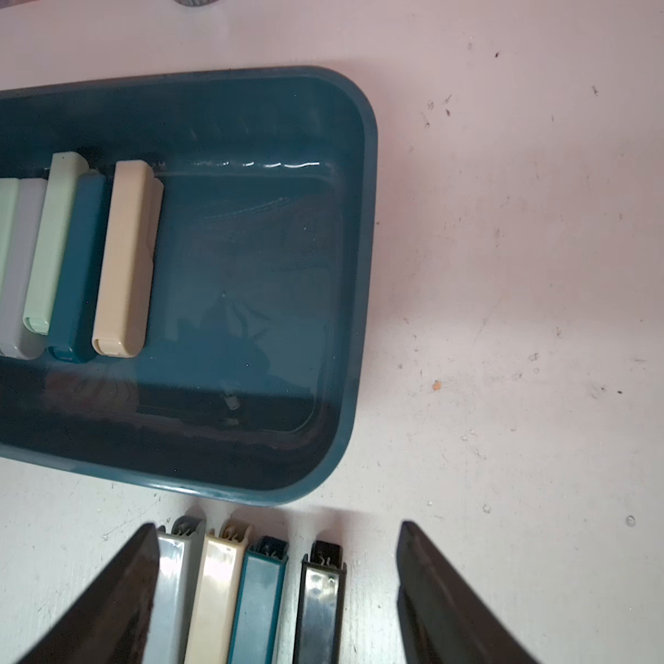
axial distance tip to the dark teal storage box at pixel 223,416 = 16.2 cm.
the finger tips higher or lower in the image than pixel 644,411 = Lower.
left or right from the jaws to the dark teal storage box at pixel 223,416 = Left.
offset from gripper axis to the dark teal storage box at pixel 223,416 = 4.7 cm left and 9.1 cm down.
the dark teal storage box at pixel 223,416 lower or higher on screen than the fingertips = Higher.
